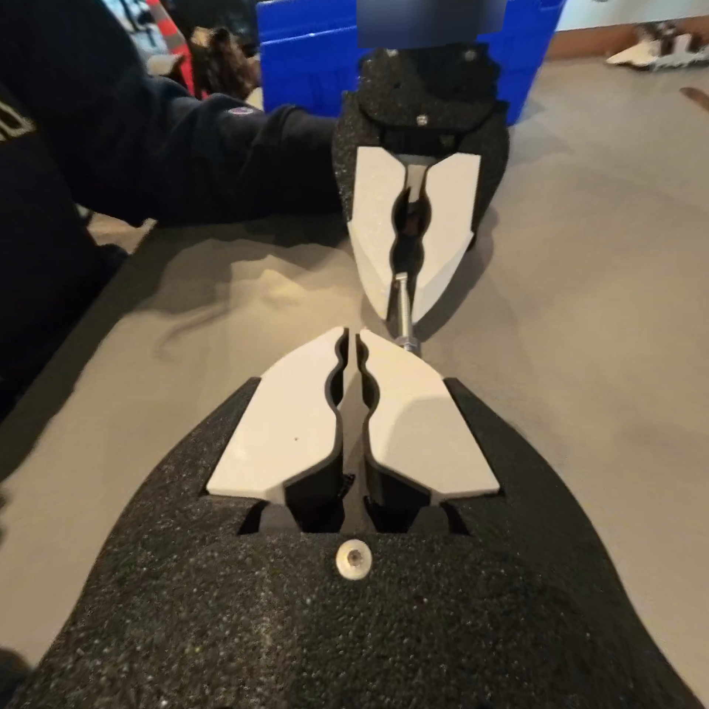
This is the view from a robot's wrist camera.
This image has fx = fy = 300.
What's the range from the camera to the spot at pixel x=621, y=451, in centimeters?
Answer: I'd estimate 14.4 centimeters.
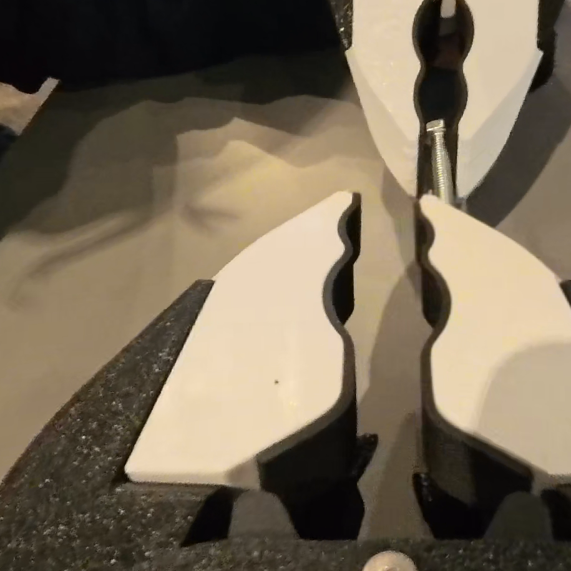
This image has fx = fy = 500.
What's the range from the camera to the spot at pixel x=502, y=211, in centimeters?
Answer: I'd estimate 18.7 centimeters.
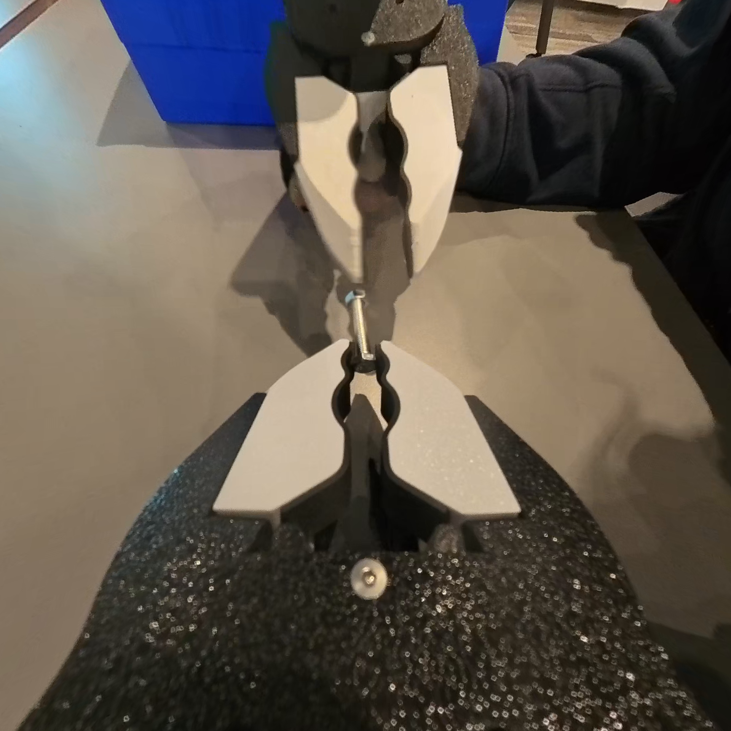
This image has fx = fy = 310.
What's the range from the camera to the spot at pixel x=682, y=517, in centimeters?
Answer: I'd estimate 14.9 centimeters.
